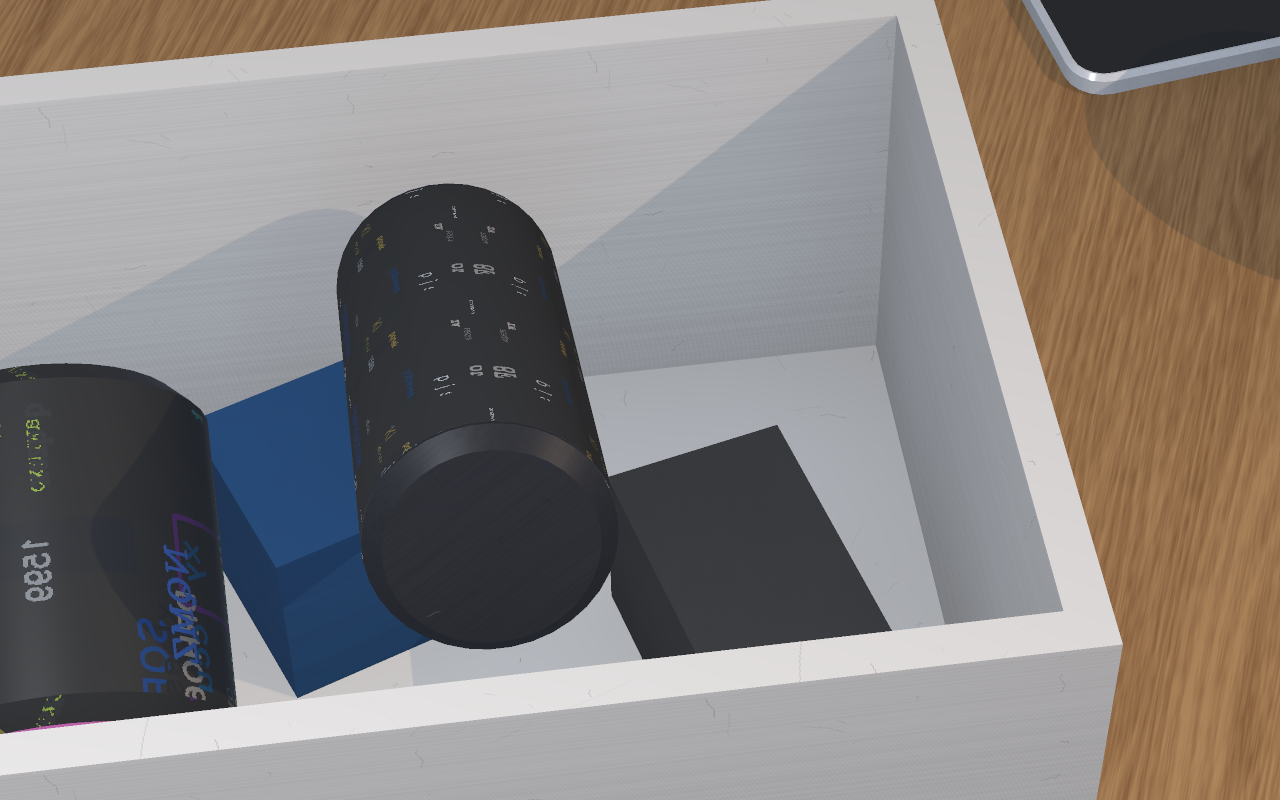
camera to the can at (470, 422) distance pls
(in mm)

631

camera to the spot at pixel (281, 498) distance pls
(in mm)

736

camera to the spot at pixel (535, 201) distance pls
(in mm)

777

